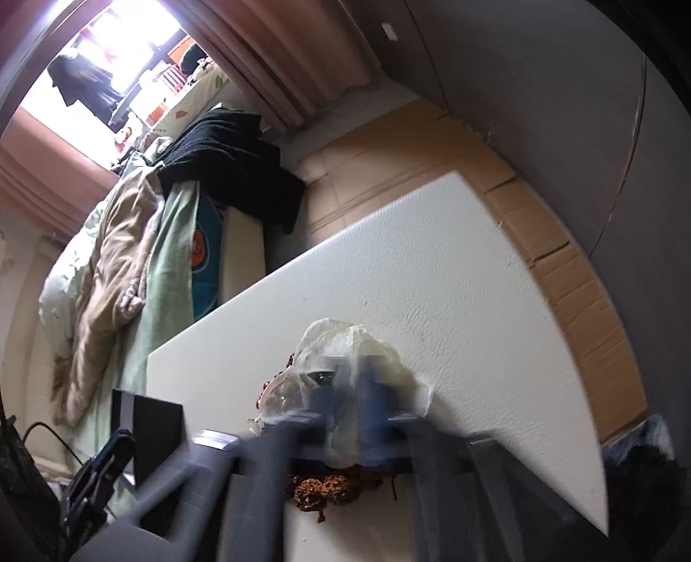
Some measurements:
1. What's the range from the camera to point column 348, row 291? I need it in metres. Return JSON.
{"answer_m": 0.178}
2. is point column 332, row 397 behind point column 555, row 293 depth-wise
Return JSON.
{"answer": false}
3. Give the depth of point column 286, row 329 relative to the camera. I need it in metres. Return JSON.
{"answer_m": 0.193}
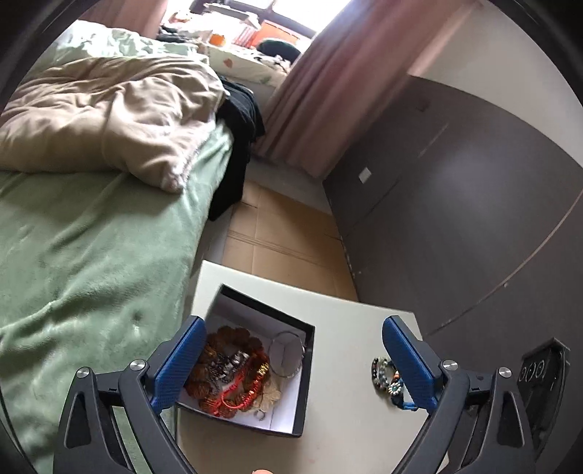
4. What's the range from the camera to point column 165, row 117? I need it in metres. Return JSON.
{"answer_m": 0.328}
5. is point column 159, row 291 behind point column 314, row 214 depth-wise
Return JSON.
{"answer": false}
6. Give the depth of point column 426, row 339 relative to the camera. I need it in metres. Return JSON.
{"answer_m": 0.679}
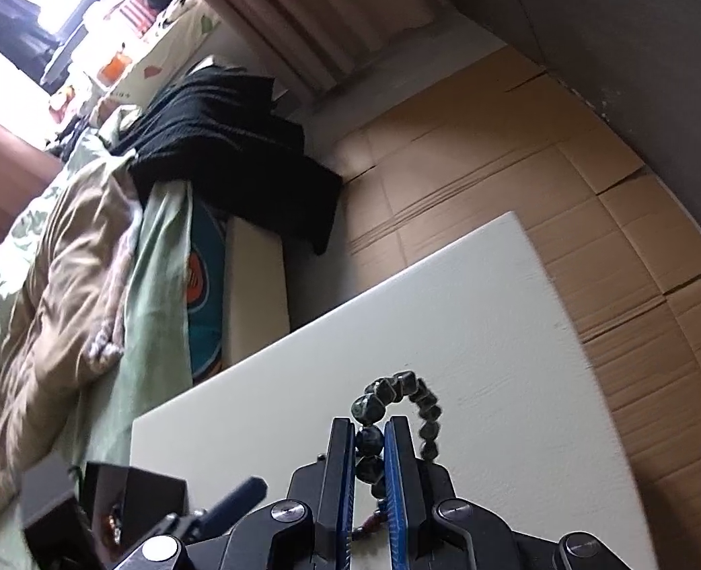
7. What's the range from the camera to point column 508, row 77? I need it in metres. Return JSON.
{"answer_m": 0.987}
8. is point column 525, row 466 behind point column 255, row 303 depth-wise
Return JSON.
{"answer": false}
9. Give the depth of point column 369, row 1 relative to the camera. I need it in metres. Return JSON.
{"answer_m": 1.224}
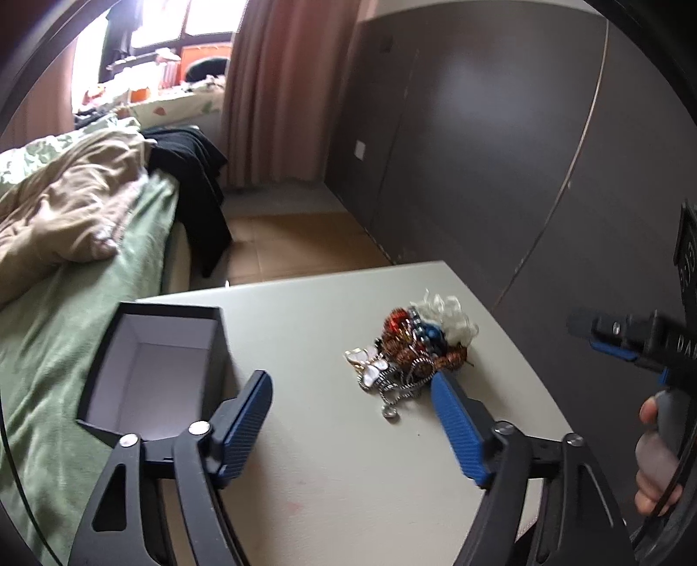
10. What's the range from the camera to point column 445, row 244? I need it in metres. Return JSON.
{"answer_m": 0.838}
11. is point column 391, row 176 behind point column 459, row 271 depth-wise
Return JSON.
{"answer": true}
12. Give the depth of point column 257, row 227 relative to the camera. I need it in metres. Return JSON.
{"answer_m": 1.183}
